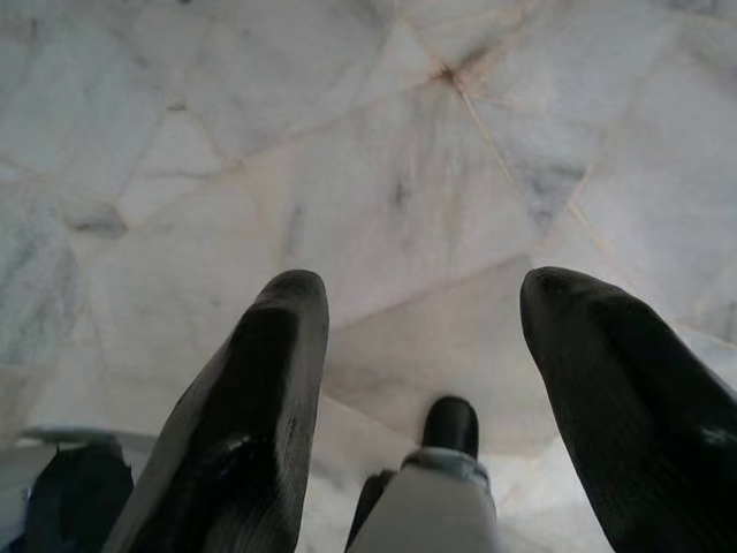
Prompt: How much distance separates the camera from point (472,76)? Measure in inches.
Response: 28.5

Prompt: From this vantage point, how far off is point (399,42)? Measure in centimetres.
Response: 76.1

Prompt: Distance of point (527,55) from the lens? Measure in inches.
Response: 28.3

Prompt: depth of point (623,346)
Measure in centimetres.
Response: 6.6

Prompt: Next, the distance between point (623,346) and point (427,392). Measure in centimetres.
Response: 59.6

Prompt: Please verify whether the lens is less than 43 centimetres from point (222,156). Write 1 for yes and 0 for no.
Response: 0

